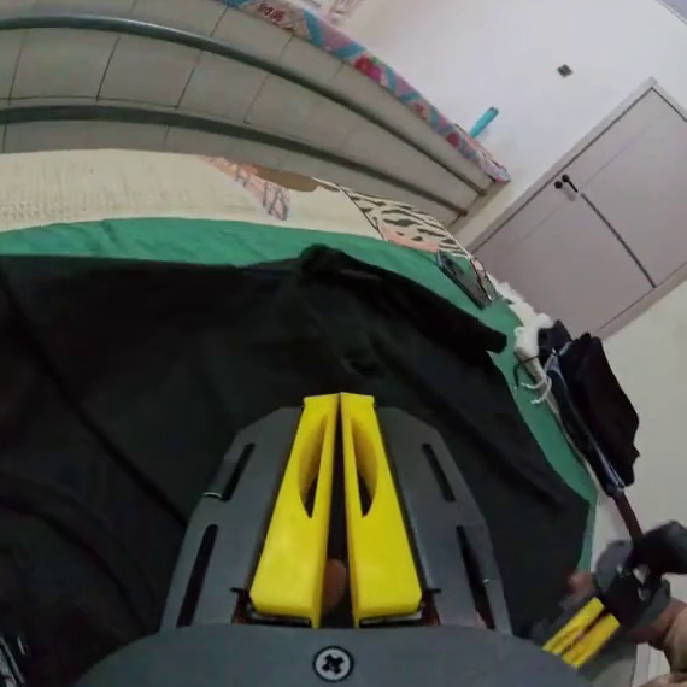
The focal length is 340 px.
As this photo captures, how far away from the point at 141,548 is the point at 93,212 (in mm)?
402

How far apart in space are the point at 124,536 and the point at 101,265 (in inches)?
8.34

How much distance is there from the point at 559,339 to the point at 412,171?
1.397m

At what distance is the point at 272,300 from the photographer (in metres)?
0.372

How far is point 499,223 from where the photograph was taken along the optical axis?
2607 millimetres

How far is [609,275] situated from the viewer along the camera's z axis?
2150mm

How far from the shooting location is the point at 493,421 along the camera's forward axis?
0.531 m

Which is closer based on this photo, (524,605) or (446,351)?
(524,605)

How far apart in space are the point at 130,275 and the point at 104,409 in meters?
0.115

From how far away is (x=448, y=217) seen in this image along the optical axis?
2.682 m

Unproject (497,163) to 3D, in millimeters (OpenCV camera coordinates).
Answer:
(1191, -1471, 2381)

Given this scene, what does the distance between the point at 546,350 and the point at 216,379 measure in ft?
2.984

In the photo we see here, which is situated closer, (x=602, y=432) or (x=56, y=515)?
(x=56, y=515)

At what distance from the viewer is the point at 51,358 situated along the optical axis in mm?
196

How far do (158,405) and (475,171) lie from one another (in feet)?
8.747

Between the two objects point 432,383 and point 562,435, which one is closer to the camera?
point 432,383

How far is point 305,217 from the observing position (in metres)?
0.654

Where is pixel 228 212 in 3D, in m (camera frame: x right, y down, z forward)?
(-0.182, -0.214, 0.515)

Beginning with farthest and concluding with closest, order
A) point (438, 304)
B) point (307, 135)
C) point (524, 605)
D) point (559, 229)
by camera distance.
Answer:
point (559, 229), point (307, 135), point (438, 304), point (524, 605)

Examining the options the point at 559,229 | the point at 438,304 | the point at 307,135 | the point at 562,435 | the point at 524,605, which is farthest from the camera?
the point at 559,229

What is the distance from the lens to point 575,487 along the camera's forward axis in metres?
0.658

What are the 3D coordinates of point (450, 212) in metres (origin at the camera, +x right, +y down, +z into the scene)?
(0.854, -1.086, 2.627)

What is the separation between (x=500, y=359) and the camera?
0.792 metres
